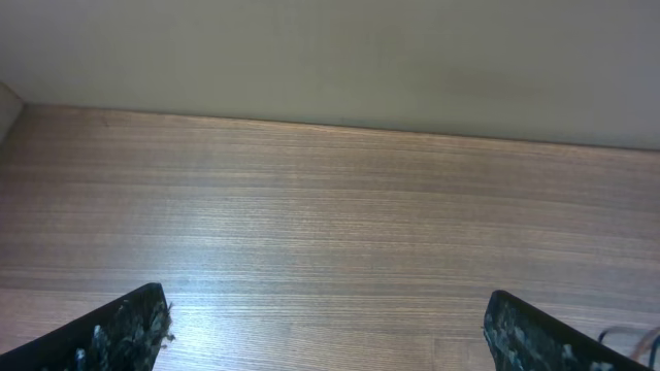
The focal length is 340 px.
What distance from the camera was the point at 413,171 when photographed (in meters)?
0.475

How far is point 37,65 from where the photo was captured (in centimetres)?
45.2

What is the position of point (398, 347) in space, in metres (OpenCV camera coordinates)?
(0.076, 0.181, 0.373)

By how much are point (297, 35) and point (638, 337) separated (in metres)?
0.520

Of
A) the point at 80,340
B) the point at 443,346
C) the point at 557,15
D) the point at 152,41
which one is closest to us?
the point at 80,340

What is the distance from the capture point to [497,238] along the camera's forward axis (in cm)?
43.1

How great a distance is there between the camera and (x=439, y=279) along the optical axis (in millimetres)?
407

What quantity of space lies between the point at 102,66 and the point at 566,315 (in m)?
0.665

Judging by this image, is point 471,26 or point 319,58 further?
point 319,58

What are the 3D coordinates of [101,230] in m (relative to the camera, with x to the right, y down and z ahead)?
(-0.300, 0.058, 0.434)

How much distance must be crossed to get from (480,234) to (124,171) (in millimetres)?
497

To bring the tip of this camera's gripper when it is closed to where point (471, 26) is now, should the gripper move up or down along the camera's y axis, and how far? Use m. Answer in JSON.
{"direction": "up", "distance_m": 0.201}

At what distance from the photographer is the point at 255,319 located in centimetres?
38.6

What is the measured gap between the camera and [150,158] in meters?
0.483

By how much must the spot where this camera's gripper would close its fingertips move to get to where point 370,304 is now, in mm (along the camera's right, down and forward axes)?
(48, 106, 299)

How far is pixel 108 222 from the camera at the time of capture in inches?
17.27

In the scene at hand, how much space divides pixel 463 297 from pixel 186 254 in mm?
345

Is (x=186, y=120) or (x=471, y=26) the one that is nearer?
(x=471, y=26)

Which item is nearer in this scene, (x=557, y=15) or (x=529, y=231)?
(x=557, y=15)

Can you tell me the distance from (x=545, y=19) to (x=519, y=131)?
0.623 ft

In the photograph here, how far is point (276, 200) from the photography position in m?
0.454

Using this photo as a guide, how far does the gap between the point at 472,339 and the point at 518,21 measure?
34.7 cm

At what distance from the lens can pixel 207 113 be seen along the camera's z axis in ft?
1.697

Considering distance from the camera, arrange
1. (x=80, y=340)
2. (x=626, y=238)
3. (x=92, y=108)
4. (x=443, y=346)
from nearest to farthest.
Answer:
(x=80, y=340) < (x=443, y=346) < (x=626, y=238) < (x=92, y=108)

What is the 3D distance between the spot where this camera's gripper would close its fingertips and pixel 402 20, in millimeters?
335

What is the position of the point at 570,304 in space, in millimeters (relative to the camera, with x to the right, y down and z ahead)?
(286, 141, 394)

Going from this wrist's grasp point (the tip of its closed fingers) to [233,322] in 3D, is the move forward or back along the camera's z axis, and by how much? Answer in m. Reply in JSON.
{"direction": "forward", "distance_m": 0.289}
